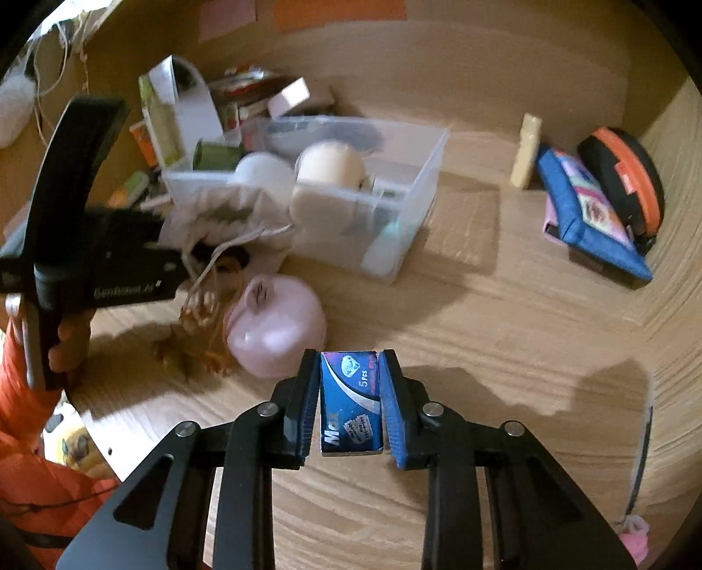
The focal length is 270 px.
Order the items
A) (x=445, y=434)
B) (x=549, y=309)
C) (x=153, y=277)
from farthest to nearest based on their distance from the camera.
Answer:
1. (x=549, y=309)
2. (x=153, y=277)
3. (x=445, y=434)

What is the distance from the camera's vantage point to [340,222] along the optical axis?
0.574ft

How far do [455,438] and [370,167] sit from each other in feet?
0.99

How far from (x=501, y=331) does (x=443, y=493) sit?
150 millimetres

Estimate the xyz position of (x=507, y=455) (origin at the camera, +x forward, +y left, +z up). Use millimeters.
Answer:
(53, -42, -45)

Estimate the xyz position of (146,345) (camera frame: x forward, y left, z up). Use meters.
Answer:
(0.174, 0.169, -0.049)

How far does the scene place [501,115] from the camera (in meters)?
0.27

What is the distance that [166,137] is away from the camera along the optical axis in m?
0.33

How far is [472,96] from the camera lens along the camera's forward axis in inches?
10.73

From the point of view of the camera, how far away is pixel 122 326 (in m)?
0.19

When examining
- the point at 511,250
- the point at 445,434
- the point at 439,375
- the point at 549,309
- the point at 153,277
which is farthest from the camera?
the point at 511,250

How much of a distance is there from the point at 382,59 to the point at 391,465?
0.44 meters

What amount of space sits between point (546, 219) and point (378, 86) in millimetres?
286

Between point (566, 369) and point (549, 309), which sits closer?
point (566, 369)

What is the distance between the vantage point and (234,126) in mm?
322

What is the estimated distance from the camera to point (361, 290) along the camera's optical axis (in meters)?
0.20

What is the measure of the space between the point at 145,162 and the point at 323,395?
21.93 inches

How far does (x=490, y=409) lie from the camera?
132mm

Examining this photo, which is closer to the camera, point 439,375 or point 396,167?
point 439,375

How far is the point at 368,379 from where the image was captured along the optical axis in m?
0.10

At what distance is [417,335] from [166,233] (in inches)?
6.49

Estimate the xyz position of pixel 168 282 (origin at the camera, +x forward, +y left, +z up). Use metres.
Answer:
(0.131, 0.106, 0.002)

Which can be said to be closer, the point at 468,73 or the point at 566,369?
the point at 566,369
